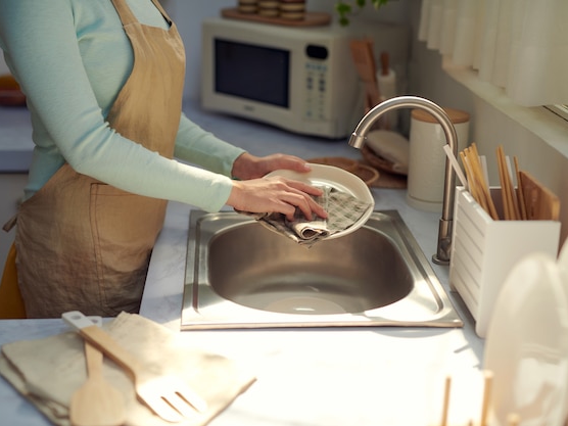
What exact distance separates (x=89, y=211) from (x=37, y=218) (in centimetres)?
10

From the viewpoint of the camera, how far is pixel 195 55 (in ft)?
8.89

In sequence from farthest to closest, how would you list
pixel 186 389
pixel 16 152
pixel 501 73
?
1. pixel 16 152
2. pixel 501 73
3. pixel 186 389

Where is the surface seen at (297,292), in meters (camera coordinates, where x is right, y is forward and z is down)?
(0.03, 1.66, 0.16)

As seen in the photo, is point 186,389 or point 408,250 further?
point 408,250

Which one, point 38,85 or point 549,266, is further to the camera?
point 38,85

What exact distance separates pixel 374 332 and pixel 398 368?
0.10 meters

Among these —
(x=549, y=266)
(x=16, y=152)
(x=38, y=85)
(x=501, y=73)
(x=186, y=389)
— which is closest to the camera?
(x=549, y=266)

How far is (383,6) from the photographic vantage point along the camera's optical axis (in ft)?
8.16

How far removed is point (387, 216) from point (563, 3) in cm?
57

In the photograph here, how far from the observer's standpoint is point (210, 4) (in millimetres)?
2666

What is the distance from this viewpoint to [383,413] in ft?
3.19

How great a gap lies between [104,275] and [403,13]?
137 centimetres

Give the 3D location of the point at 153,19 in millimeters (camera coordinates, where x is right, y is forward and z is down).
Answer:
(-217, 1398, -322)

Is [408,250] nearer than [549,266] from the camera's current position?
No

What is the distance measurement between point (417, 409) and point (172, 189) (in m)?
0.51

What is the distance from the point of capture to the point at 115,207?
1.42 metres

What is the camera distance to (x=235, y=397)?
1.00 m

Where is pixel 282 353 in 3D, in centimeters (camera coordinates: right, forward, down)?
(0, 111, 19)

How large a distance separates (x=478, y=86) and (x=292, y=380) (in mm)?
859

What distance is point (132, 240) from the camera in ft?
4.77

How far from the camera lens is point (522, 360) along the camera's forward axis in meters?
0.84

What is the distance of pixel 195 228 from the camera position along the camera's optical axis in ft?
5.25
